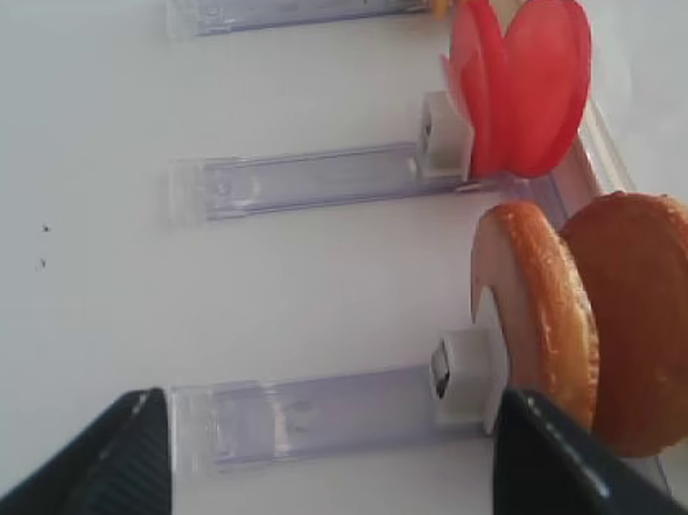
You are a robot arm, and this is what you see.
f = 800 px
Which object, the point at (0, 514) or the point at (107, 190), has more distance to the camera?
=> The point at (107, 190).
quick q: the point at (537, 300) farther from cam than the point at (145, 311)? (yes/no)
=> No.
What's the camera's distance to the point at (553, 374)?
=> 24.7 centimeters.
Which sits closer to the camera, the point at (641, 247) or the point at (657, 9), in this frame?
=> The point at (641, 247).
